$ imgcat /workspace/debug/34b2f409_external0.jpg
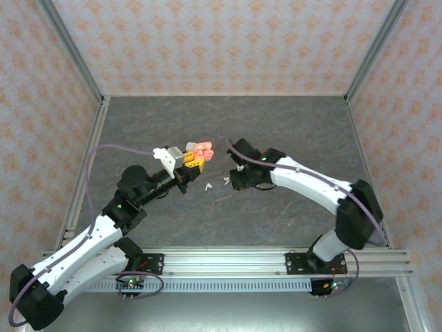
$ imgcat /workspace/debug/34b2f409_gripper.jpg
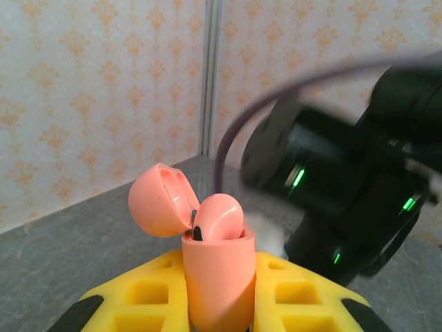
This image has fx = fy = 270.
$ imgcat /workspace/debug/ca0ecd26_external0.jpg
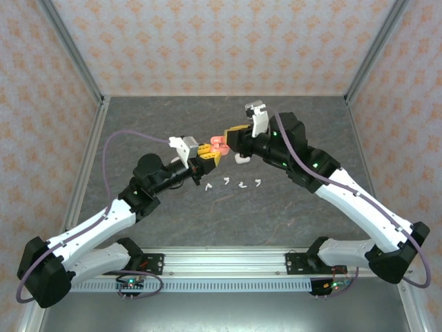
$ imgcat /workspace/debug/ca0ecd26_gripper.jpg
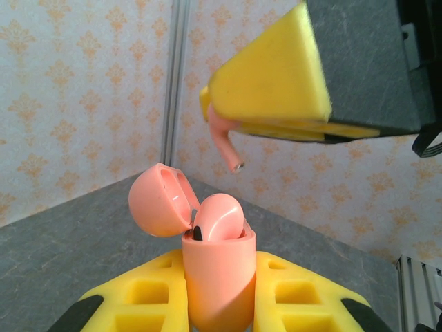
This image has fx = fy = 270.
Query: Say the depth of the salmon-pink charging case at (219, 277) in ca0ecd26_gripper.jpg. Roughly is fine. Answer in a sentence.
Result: The distance from the camera to the salmon-pink charging case at (219, 277) in ca0ecd26_gripper.jpg is 70 mm.
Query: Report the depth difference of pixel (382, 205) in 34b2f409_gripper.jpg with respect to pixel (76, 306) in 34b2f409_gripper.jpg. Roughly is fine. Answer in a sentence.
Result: Measured from the camera, pixel (382, 205) in 34b2f409_gripper.jpg sits behind pixel (76, 306) in 34b2f409_gripper.jpg by 112 mm.
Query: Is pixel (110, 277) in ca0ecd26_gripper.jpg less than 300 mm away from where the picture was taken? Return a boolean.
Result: False
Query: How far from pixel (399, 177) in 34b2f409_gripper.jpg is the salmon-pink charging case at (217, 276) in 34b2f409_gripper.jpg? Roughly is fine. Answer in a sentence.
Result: Taking depth into account, the salmon-pink charging case at (217, 276) in 34b2f409_gripper.jpg and pixel (399, 177) in 34b2f409_gripper.jpg are 155 mm apart.
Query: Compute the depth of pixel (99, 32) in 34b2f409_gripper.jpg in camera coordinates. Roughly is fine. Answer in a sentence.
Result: From where the picture was taken, pixel (99, 32) in 34b2f409_gripper.jpg is about 585 mm away.
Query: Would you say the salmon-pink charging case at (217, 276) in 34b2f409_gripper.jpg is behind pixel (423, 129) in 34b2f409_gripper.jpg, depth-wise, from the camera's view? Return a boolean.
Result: False
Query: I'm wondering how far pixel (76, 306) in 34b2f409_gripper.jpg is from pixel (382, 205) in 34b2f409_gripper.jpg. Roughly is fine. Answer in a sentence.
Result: In the real scene, pixel (382, 205) in 34b2f409_gripper.jpg and pixel (76, 306) in 34b2f409_gripper.jpg are separated by 182 mm, point to point.
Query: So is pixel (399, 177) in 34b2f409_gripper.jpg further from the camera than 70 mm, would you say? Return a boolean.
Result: True
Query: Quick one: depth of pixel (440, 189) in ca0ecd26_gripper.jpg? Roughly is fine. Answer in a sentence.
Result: From the look of it, pixel (440, 189) in ca0ecd26_gripper.jpg is 579 mm from the camera.
